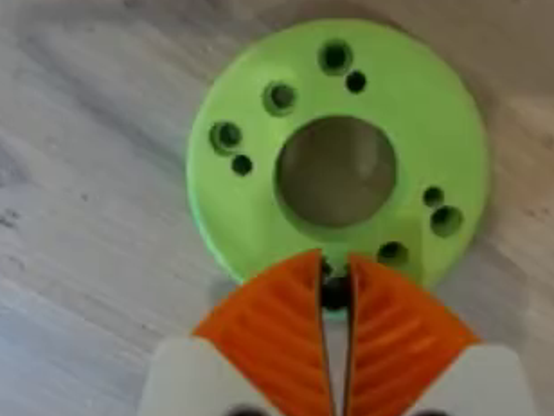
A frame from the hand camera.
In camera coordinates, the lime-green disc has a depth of 19.6 centimeters.
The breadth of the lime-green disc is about 8.9 centimeters.
